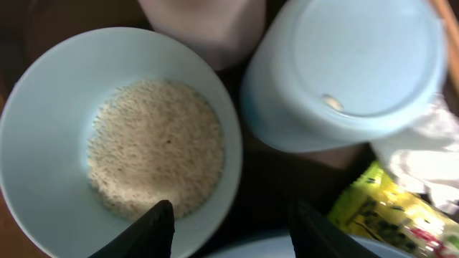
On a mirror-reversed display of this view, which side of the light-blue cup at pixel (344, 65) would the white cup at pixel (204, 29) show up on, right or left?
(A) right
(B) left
A
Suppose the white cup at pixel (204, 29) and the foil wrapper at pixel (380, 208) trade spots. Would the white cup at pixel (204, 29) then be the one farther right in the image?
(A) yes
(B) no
A
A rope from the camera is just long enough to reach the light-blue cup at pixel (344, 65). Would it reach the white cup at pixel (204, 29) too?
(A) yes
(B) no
B
